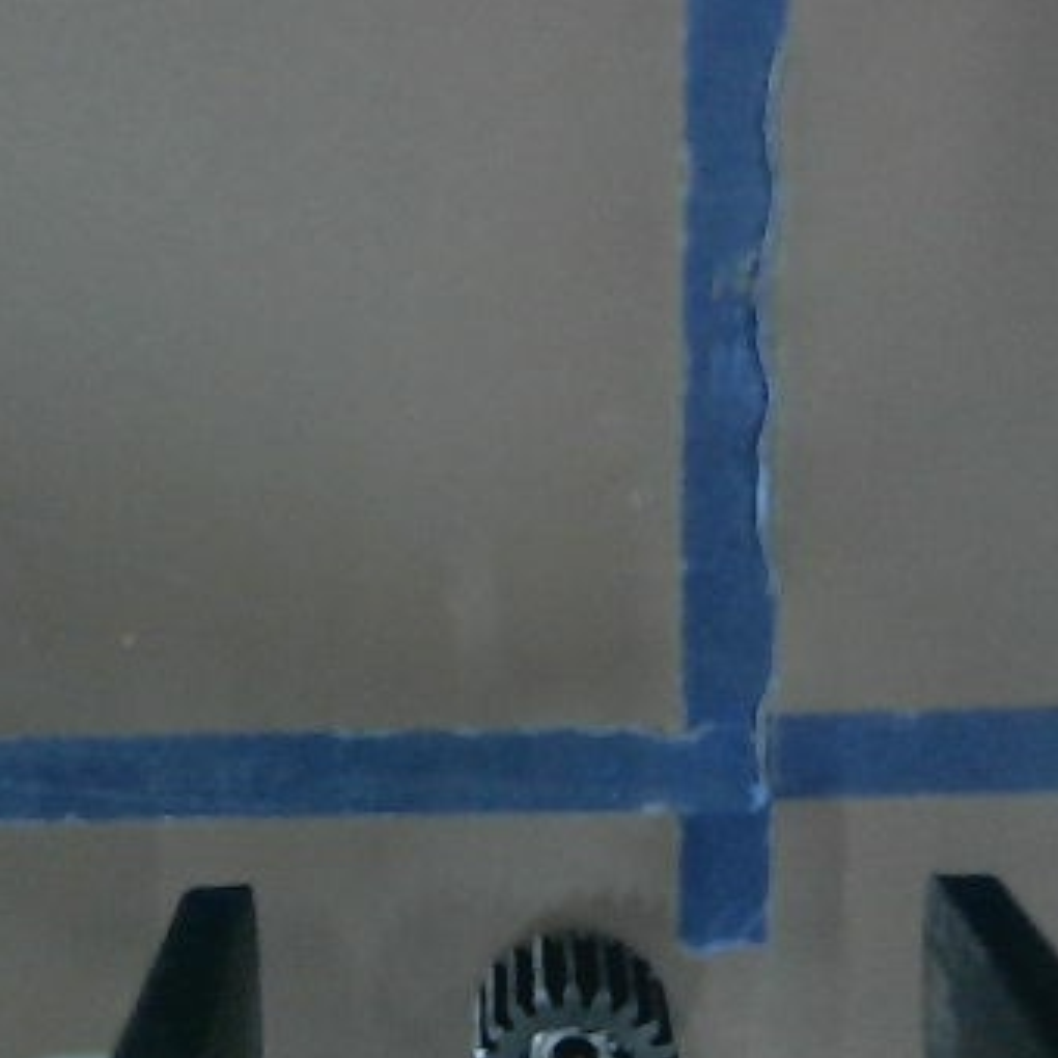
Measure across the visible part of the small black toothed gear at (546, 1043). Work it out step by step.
True span ≈ 2.2 cm
Edges: (477, 1043), (673, 1043)
Span in pixels = 673 − 477 = 196 px
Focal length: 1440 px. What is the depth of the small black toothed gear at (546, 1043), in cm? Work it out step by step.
Depth = focal length × true span ÷ span in pixels = 1440 × 2.2 ÷ 196 = 16.2 cm
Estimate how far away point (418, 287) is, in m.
0.15
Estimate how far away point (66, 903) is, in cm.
16.1
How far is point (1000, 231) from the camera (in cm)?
14.5
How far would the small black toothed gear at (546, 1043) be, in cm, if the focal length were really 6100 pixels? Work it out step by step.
Depth = focal length × true span ÷ span in pixels = 6100 × 2.2 ÷ 196 = 68.5 cm
